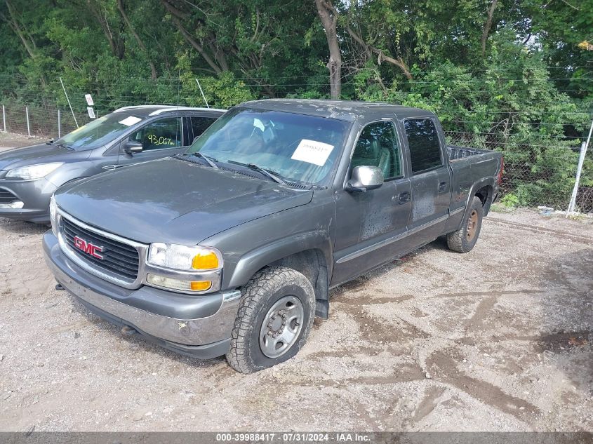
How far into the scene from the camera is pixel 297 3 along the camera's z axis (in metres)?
15.0

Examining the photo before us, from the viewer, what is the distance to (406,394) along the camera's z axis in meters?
3.52

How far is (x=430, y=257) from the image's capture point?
21.3ft

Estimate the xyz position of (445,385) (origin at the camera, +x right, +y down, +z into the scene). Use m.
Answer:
(1.11, 1.21, 3.67)

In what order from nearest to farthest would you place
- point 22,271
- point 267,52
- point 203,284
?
point 203,284
point 22,271
point 267,52

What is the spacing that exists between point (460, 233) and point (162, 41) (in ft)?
53.5

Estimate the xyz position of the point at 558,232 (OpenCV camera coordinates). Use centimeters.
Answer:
(429, 17, 812)

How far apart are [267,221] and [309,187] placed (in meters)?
0.66

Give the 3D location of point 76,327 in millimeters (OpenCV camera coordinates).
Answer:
(-1836, 886, 4145)

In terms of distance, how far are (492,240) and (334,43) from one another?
7.25m

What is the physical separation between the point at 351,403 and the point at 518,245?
496cm

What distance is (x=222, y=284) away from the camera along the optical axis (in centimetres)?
314

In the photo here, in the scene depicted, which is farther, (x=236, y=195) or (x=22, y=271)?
(x=22, y=271)

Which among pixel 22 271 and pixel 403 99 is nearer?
pixel 22 271

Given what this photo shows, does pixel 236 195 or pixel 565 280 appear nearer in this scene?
pixel 236 195

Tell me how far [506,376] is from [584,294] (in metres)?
2.39

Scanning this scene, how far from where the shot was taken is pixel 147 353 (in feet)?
12.4

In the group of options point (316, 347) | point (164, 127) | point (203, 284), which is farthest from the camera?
point (164, 127)

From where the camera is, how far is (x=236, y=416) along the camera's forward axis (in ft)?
10.3

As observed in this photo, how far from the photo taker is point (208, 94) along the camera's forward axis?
1538cm

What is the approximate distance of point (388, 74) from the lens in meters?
13.0

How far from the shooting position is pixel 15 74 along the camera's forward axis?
89.3ft

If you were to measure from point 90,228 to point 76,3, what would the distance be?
25.0 meters
